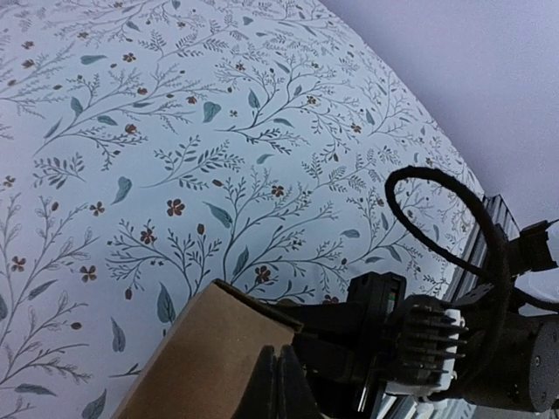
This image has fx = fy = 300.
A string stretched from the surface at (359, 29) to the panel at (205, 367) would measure 72.5 cm.
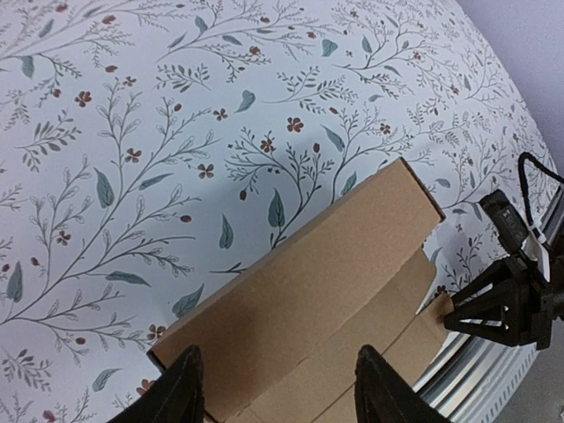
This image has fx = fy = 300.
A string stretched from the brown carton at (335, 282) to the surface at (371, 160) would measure 17.8 cm.
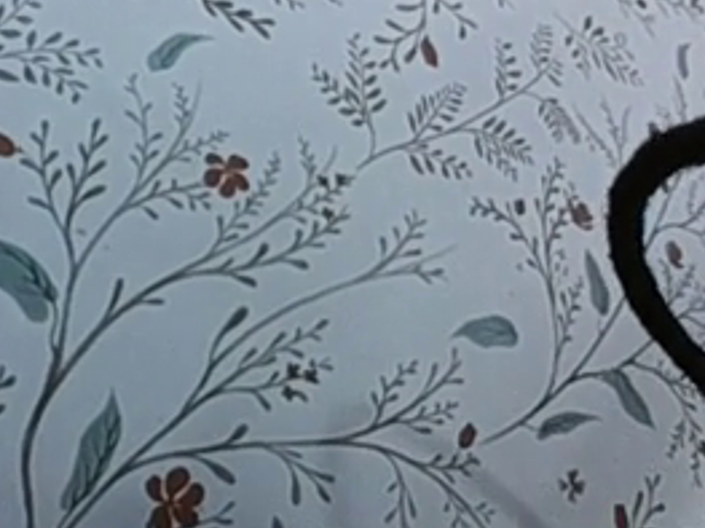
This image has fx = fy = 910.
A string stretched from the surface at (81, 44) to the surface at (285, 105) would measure 6.3 cm.
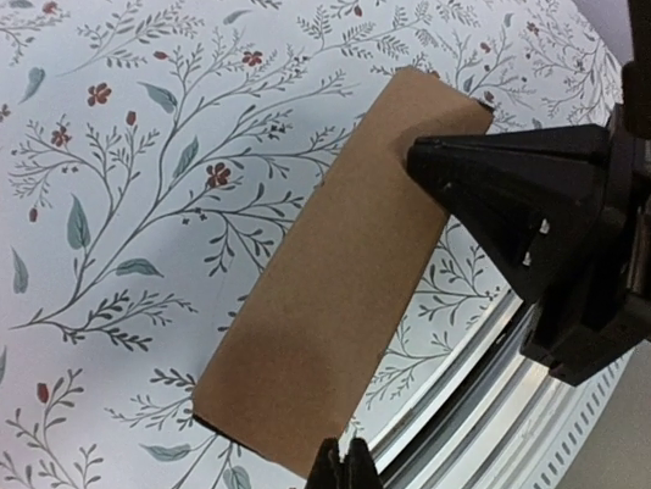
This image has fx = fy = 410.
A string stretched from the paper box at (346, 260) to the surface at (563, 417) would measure 26.9 cm.
